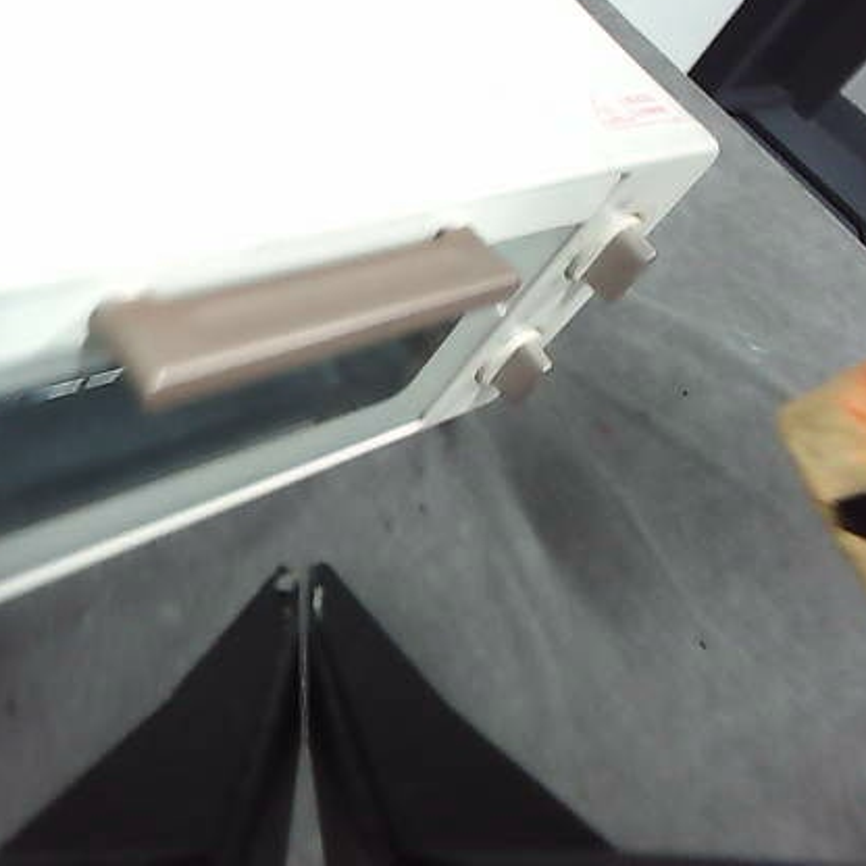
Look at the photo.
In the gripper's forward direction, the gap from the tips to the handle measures 130 millimeters.
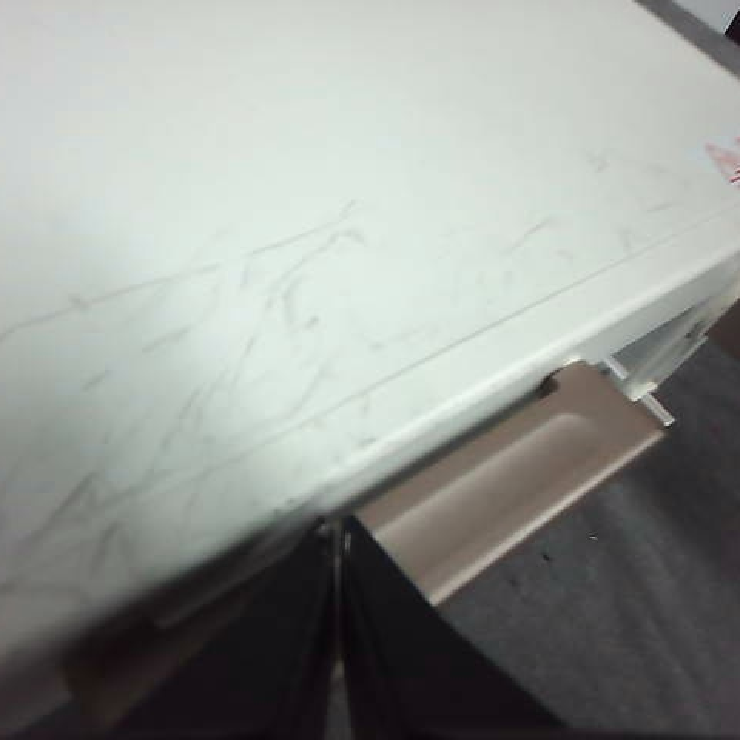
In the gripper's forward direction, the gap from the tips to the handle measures 28 millimeters.
